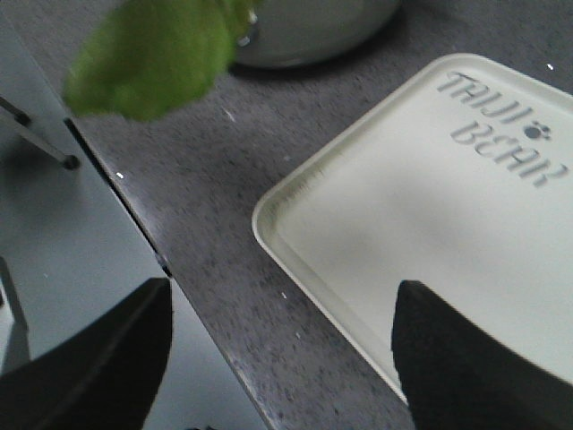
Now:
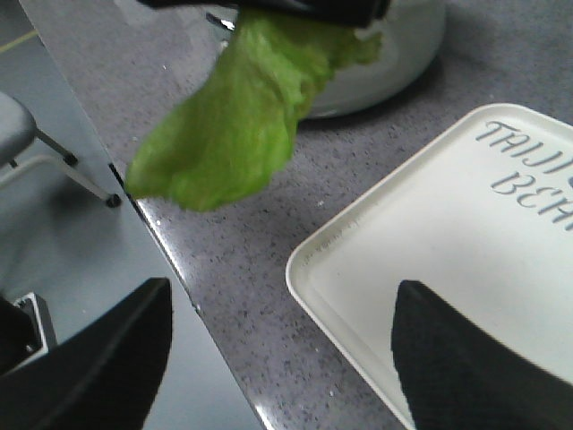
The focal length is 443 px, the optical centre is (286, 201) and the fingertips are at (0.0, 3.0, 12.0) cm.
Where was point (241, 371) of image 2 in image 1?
[210, 318]
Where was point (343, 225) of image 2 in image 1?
[308, 174]
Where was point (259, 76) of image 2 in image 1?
out of view
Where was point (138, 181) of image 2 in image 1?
[79, 93]
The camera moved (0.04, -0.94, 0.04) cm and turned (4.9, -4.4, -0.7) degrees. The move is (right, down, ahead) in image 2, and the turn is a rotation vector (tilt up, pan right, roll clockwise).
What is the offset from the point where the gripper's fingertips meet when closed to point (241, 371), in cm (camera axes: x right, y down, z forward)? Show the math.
Same point in image 1: (210, 318)
Lens distortion: small, but the point shifts too little to triangulate reliably
Depth by eye ≈ 31.7 cm
Right of the camera = (x − centre x) × depth ÷ focal length = (241 − 286) × 31.7 ÷ 443 = -3.2 cm
Down from the camera = (y − centre y) × depth ÷ focal length = (371 − 201) × 31.7 ÷ 443 = 12.2 cm
From the fingertips = (right, down, depth) − fingertips = (-3.2, 12.2, 31.7) − (0.0, 3.0, 12.0) = (-3.2, 9.2, 19.7) cm
Between the fingers? no
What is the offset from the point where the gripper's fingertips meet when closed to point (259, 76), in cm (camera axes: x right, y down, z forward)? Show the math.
Same point in image 1: out of view, so can't triangulate
Depth by eye ≈ 15.5 cm
Right of the camera = (x − centre x) × depth ÷ focal length = (259 − 286) × 15.5 ÷ 443 = -0.9 cm
Down from the camera = (y − centre y) × depth ÷ focal length = (76 − 201) × 15.5 ÷ 443 = -4.4 cm
From the fingertips = (right, down, depth) − fingertips = (-0.9, -4.4, 15.5) − (0.0, 3.0, 12.0) = (-0.9, -7.4, 3.5) cm
Between the fingers? no
